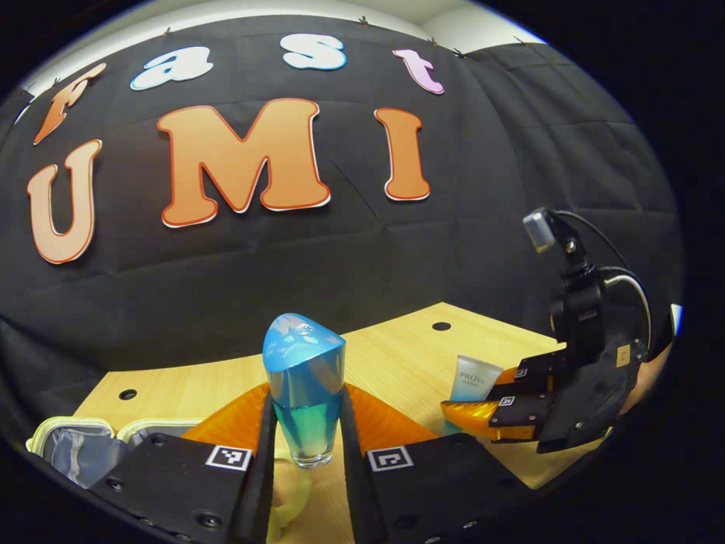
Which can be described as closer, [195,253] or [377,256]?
[195,253]

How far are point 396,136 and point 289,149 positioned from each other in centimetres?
31.5

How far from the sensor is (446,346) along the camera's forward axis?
1.837 feet

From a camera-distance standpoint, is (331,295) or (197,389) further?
(331,295)

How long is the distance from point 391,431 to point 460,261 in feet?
2.780

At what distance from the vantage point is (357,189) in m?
0.612

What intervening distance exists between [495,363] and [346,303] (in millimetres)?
421

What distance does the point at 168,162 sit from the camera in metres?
0.365

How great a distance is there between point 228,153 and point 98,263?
0.427 m

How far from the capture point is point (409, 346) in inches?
22.95

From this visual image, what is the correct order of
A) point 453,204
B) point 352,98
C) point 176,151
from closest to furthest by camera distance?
point 176,151, point 352,98, point 453,204

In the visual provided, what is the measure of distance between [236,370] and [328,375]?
554 mm

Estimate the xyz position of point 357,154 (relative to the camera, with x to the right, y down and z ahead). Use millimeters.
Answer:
(2, -347, 587)

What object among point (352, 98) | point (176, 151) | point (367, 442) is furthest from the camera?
point (352, 98)

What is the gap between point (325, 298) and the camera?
63.8cm

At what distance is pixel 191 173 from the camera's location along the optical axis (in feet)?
1.308

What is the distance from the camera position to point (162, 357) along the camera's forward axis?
0.474 m

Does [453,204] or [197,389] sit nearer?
[197,389]

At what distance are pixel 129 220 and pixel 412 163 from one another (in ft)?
2.462

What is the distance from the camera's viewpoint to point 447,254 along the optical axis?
32.25 inches

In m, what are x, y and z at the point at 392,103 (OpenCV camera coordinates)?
(0.123, -0.563, 0.584)

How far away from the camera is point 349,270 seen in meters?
0.653

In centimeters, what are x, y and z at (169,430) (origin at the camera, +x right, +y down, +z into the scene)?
(-27.9, 28.9, 22.3)
